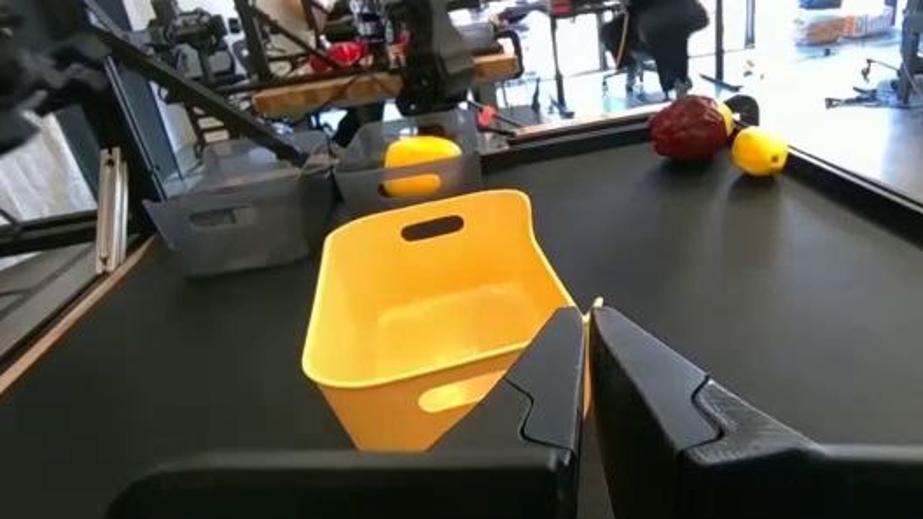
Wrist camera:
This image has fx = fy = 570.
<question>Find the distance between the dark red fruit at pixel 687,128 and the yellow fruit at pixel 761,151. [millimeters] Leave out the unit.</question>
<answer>87</answer>
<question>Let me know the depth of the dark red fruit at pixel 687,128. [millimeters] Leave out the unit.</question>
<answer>624</answer>
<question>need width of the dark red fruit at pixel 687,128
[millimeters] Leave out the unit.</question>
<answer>80</answer>
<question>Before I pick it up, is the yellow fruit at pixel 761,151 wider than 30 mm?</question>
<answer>yes</answer>
